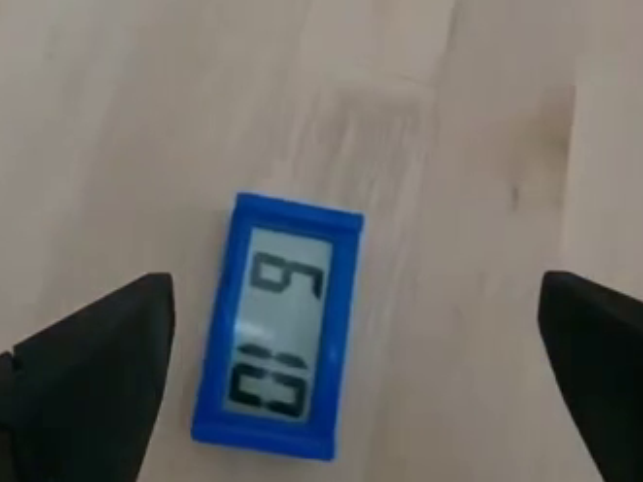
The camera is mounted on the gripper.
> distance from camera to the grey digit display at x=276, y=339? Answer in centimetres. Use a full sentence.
The depth of the grey digit display at x=276, y=339 is 16.1 centimetres.
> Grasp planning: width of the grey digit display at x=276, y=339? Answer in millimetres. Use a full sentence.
To fit around the grey digit display at x=276, y=339, the fingers should spread 22 millimetres.
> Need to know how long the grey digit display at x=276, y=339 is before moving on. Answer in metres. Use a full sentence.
The estimate for the length of the grey digit display at x=276, y=339 is 0.047 metres.
